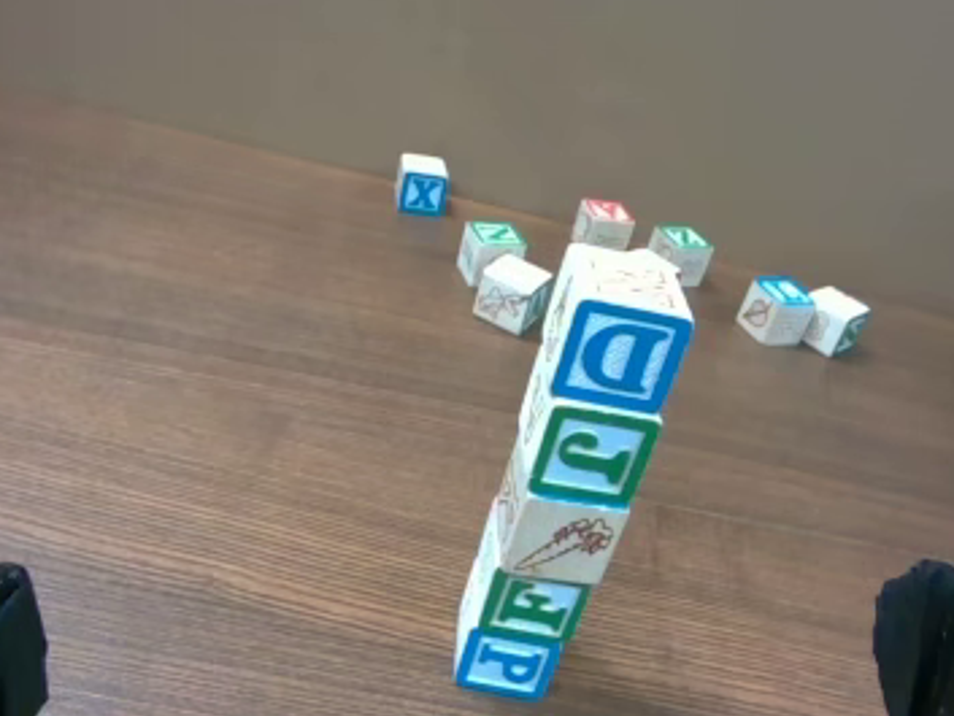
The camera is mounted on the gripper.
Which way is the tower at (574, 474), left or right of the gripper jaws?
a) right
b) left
a)
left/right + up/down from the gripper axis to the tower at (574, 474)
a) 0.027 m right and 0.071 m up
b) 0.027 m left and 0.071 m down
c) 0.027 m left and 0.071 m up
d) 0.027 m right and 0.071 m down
d)
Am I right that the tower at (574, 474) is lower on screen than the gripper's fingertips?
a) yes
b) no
b)
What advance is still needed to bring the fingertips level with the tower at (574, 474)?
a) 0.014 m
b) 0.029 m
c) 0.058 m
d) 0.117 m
d)
